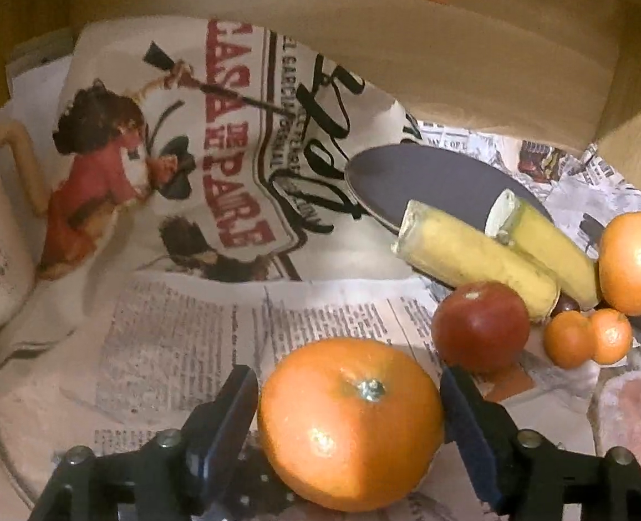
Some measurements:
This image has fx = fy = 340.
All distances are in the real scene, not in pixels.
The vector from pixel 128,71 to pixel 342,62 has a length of twenty-four centimetres.
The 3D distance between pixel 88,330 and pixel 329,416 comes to fourteen centimetres.
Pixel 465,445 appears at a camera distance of eight centimetres.
